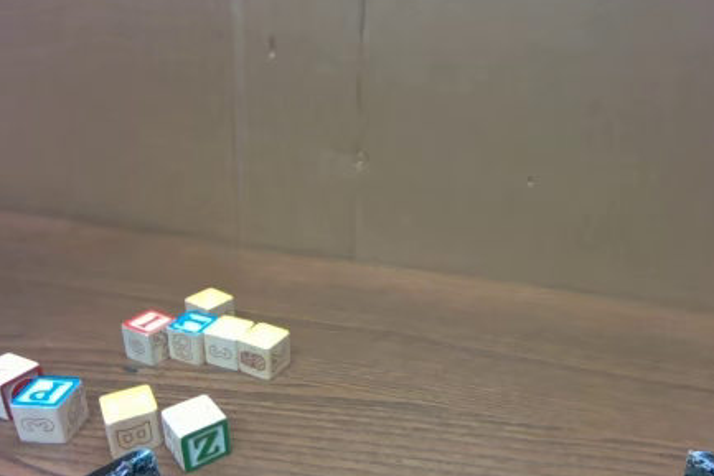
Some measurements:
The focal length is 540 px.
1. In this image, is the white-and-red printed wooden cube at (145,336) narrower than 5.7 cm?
Yes.
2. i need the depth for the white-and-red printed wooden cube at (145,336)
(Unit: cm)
41.5
